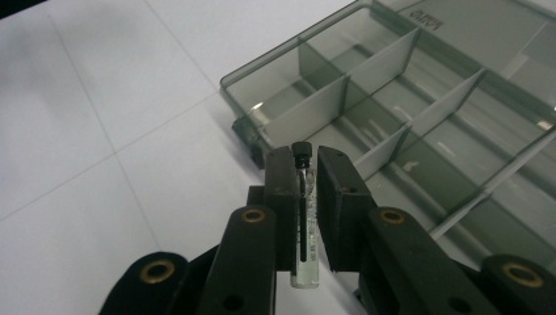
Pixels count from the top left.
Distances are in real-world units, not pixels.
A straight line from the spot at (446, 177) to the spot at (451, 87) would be 97 mm long.
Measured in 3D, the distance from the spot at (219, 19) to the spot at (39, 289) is 255 mm.
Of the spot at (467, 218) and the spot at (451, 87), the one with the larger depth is the spot at (451, 87).
